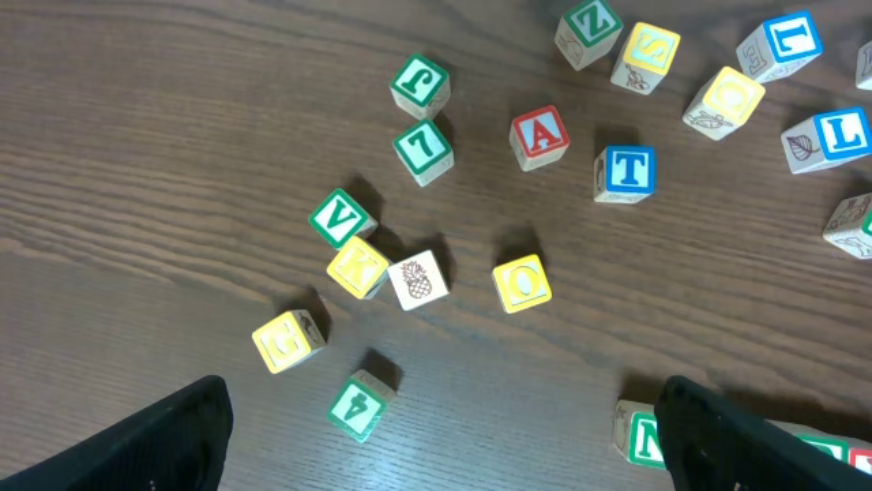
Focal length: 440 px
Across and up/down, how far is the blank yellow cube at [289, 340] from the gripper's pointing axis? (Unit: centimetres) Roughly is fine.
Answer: Left by 9 centimeters / down by 10 centimeters.
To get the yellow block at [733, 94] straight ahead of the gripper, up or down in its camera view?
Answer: Up.
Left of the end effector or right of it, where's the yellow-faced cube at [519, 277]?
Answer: Right.
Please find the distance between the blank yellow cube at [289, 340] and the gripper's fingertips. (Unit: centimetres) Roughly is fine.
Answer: Approx. 21 centimeters.
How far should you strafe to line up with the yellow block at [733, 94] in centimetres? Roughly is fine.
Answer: Right by 19 centimeters.
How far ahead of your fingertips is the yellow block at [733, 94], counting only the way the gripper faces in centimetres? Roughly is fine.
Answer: Approx. 22 centimeters.
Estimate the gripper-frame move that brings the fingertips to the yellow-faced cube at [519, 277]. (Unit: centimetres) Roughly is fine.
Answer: Right by 5 centimeters / down by 7 centimeters / forward by 17 centimeters.
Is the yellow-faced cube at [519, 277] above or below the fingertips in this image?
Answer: Above.
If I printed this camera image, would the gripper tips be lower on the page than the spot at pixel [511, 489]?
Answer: No.
